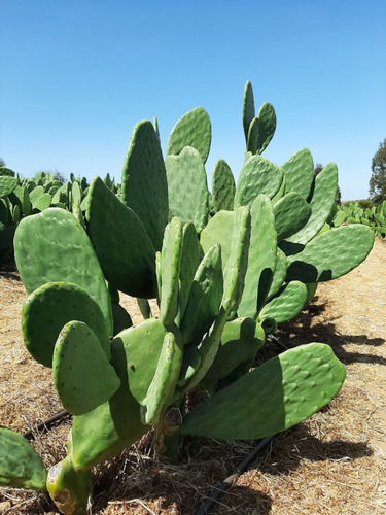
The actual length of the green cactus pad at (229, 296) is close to 1.3ft.
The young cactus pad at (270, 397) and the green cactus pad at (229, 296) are 1.0ft apart.
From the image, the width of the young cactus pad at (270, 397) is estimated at 0.5ft.
